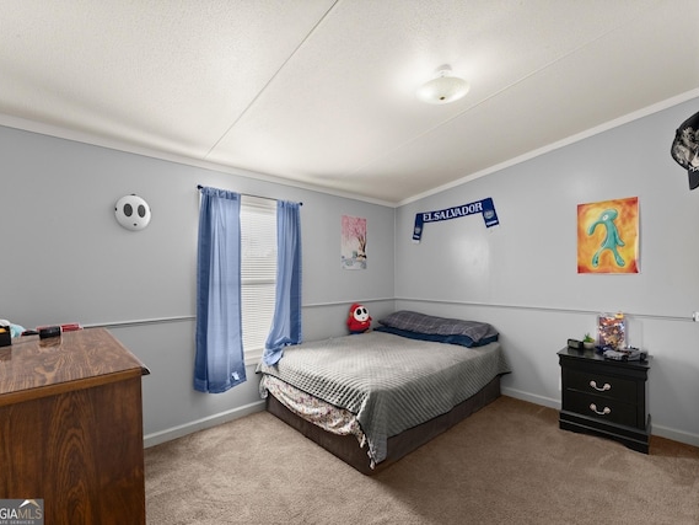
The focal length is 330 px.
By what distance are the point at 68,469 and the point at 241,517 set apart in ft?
4.11

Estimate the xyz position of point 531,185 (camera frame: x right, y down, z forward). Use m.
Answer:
(1.79, -0.76, 3.22)

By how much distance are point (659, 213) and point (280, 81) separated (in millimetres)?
2913

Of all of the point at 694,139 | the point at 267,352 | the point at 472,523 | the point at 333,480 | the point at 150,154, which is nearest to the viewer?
the point at 694,139

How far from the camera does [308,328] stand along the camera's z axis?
365 cm

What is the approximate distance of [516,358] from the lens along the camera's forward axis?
10.9 feet

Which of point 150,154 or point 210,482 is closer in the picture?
point 210,482

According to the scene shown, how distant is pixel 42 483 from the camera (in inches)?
34.5

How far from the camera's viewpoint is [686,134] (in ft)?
4.10

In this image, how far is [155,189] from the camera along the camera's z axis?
2.71 metres

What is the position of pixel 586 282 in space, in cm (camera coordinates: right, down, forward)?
(208, 17, 286)

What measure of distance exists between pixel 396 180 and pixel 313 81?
1950 mm

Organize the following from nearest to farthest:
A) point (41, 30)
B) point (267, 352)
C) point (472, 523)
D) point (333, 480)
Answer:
point (41, 30) < point (472, 523) < point (333, 480) < point (267, 352)

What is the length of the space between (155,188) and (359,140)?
5.52 ft

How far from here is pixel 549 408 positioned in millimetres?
3057

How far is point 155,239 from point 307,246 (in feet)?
4.80

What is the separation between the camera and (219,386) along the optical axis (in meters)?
2.85

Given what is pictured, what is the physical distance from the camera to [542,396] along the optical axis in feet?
10.3

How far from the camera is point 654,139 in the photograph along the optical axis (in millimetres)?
2517

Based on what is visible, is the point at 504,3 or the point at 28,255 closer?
the point at 504,3

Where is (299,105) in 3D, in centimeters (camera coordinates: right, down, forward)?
(-32, -100, 213)

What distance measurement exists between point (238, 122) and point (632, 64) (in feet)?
8.13

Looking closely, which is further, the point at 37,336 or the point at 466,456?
the point at 466,456
